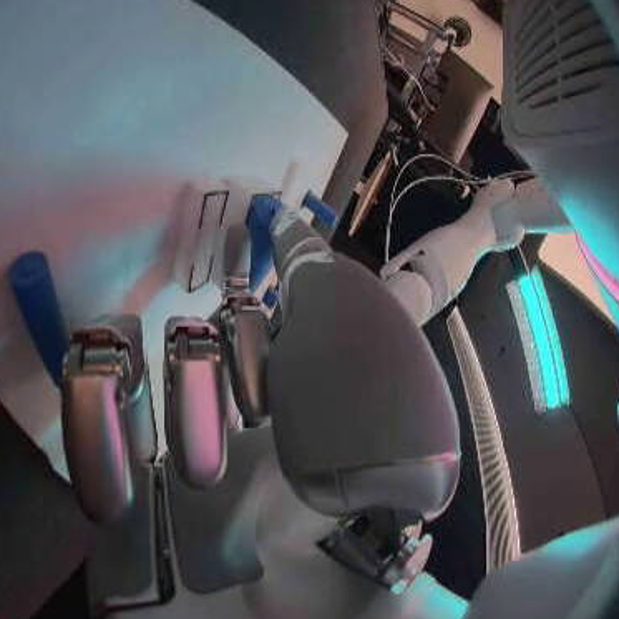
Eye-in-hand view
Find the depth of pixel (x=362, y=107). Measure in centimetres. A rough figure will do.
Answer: Depth: 30 centimetres.
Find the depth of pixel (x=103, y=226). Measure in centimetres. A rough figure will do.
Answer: Depth: 6 centimetres.
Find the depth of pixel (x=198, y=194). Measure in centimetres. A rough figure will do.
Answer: Depth: 10 centimetres.
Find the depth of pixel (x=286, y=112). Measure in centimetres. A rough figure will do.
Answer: Depth: 14 centimetres.
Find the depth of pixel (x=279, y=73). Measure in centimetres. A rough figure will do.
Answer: Depth: 11 centimetres.
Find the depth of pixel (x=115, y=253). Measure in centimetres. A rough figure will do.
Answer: Depth: 7 centimetres.
